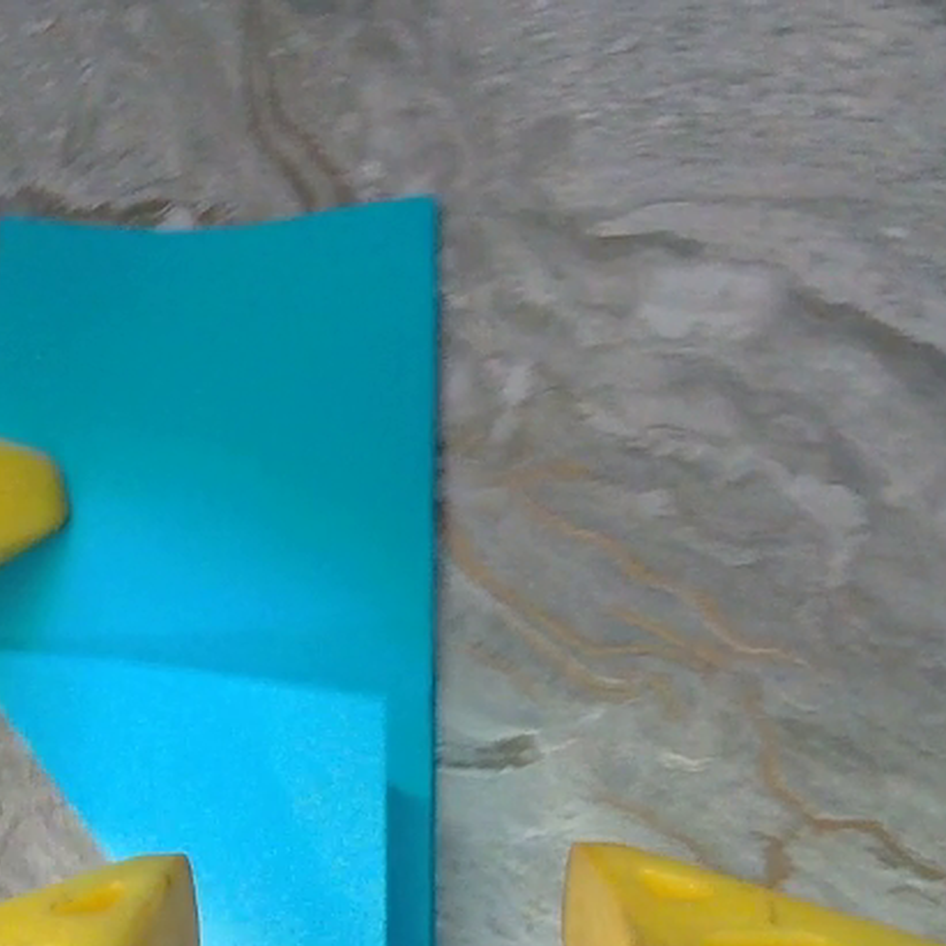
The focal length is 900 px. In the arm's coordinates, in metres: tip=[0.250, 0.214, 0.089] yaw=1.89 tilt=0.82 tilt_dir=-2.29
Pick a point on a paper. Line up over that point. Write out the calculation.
Paper: at (208, 528)
Going straight down, the gripper lands at: (586, 842)
Offset right in the picture ~ -0.070 m
Offset up in the picture ~ 0.063 m
Picture right, in the arm's axes = (cos(yaw), sin(yaw)) = (cos(1.89), sin(1.89)) = (-0.314, 0.949)
Picture up, in the arm's axes = (-sin(yaw), cos(yaw)) = (-0.949, -0.314)
Move = offset right * picture right + offset up * picture up = -0.070 * (-0.314, 0.949) + 0.063 * (-0.949, -0.314) = (-0.038, -0.086) m
Target = tip + move = (0.250, 0.214) + (-0.038, -0.086) = (0.212, 0.128) m
Distance to move = sqrt((-0.038)**2 + (-0.086)**2) = 0.094 m
Lined up to begin with (within 0.02 m)? 0.094 >= 0.02, so no
